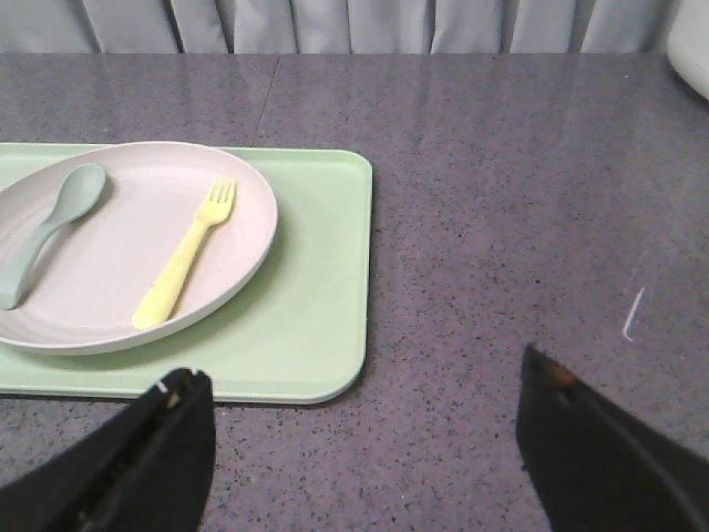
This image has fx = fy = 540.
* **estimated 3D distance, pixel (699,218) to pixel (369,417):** 32 cm
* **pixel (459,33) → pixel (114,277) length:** 50 cm
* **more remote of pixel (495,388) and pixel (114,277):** pixel (114,277)
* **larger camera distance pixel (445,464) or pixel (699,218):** pixel (699,218)
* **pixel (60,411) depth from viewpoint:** 32 cm
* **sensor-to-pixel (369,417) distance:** 31 cm
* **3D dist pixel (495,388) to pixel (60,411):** 25 cm
